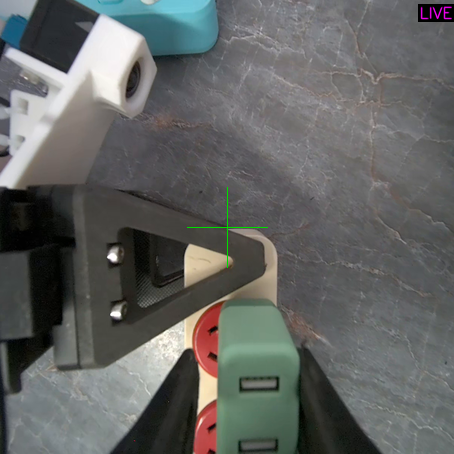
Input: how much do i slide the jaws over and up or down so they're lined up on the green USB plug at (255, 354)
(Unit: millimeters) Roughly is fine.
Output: Right 4 mm; up 16 mm
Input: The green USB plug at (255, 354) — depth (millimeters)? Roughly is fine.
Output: 81 mm
